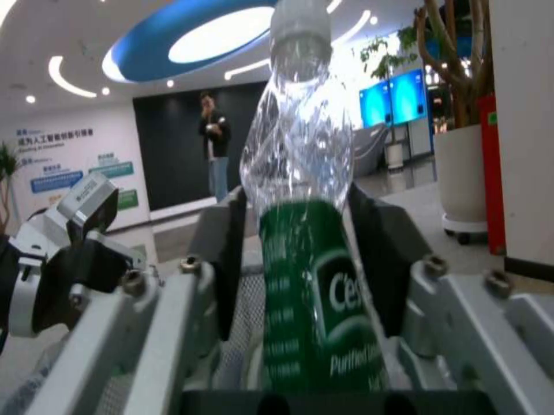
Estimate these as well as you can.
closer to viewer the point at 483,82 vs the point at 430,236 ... the point at 483,82
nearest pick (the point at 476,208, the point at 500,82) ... the point at 500,82
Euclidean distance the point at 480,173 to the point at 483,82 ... 0.4 m
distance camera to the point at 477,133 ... 1.3 m
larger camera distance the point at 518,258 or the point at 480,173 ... the point at 480,173
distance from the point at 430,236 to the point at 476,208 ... 0.4 m
